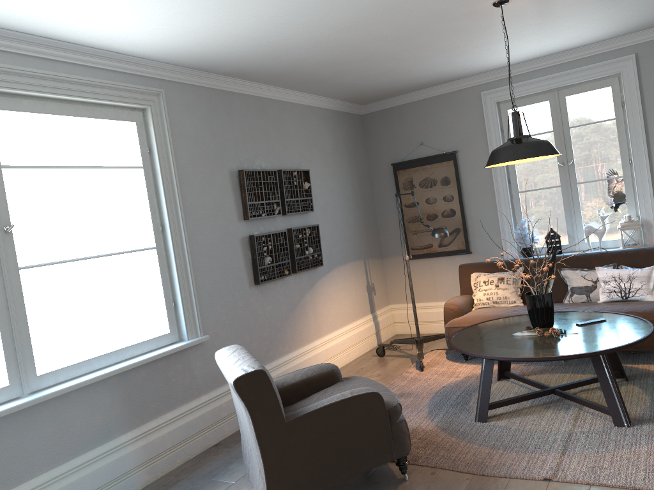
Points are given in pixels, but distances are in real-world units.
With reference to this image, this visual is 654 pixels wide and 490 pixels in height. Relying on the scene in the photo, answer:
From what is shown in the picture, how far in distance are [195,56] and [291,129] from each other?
5.22 ft

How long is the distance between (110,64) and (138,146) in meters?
0.55

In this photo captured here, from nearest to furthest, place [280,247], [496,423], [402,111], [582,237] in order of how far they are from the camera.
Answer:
[496,423] < [280,247] < [582,237] < [402,111]

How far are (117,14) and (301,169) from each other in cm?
251

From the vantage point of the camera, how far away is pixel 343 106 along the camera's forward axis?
6.31 meters

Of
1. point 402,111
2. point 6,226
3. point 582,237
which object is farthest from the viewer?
point 402,111

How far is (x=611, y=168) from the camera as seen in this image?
548cm

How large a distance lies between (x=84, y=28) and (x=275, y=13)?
1089 mm

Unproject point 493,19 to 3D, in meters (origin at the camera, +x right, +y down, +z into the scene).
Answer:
(1.22, -1.62, 4.14)

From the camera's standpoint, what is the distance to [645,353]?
4594mm

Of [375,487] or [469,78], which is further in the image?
[469,78]

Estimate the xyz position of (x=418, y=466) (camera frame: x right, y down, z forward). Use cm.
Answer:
(52, 128, 323)

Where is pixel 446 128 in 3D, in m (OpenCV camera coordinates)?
(1.31, -1.24, 6.22)

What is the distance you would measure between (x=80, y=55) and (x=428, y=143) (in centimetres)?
391

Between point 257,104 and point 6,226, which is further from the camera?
point 257,104

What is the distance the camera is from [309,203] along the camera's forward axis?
5.45 m

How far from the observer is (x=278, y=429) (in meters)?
2.80

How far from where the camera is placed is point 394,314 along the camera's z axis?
6.75 meters

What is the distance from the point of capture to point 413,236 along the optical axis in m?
6.52

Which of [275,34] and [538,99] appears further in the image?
[538,99]

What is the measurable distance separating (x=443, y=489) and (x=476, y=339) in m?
1.28

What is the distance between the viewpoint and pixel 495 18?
4137 millimetres

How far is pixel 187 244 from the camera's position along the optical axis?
4047mm
